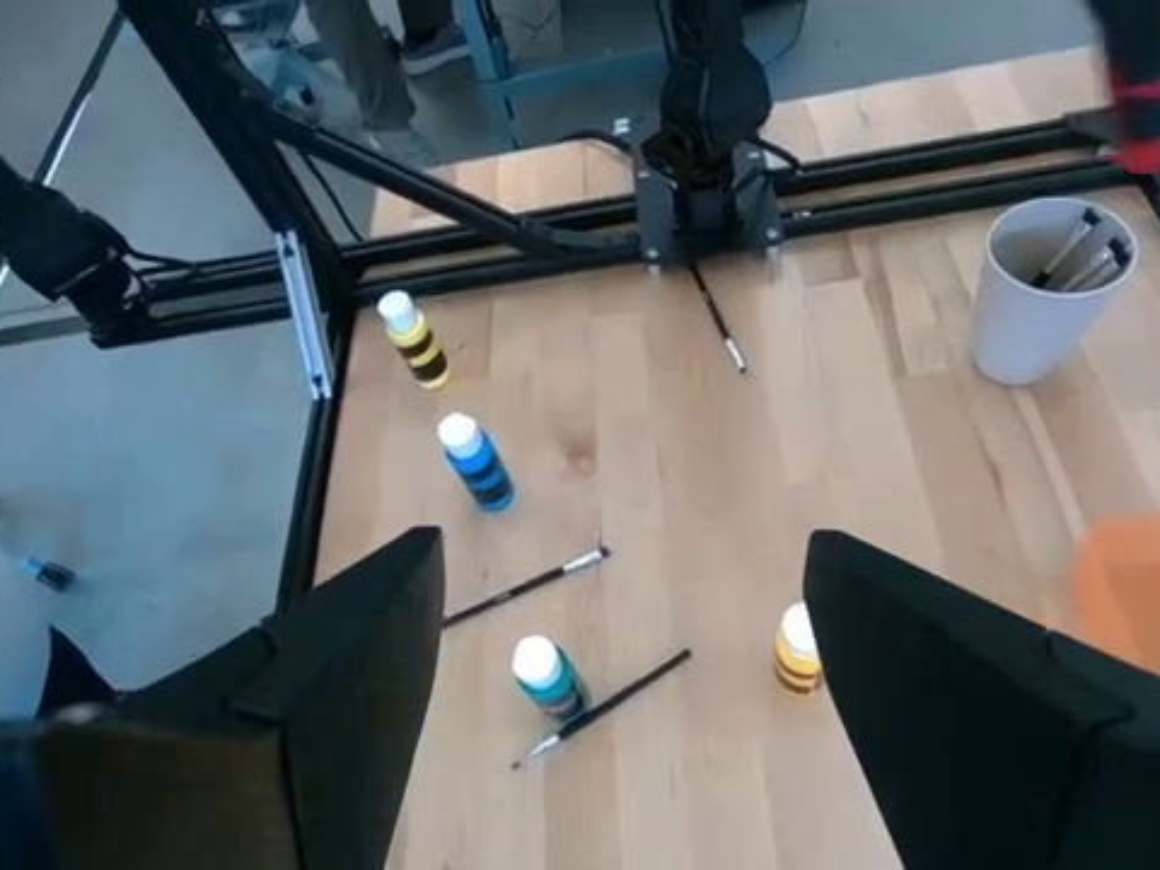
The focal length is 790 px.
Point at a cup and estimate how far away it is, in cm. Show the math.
Location: (1033, 322)
Opposite edges: (986, 246), (1088, 324)
Size in the image = √((1088 − 986)² + (324 − 246)²) = 128 px
Actual size ≈ 8.2 cm
Distance = focal length × actual size / size in the image = 790 × 8.2 / 128 = 50.6 cm
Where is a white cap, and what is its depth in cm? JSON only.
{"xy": [395, 305], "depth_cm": 63.4}
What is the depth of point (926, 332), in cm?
63.1
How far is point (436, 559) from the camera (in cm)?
10.1
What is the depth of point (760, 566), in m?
0.558
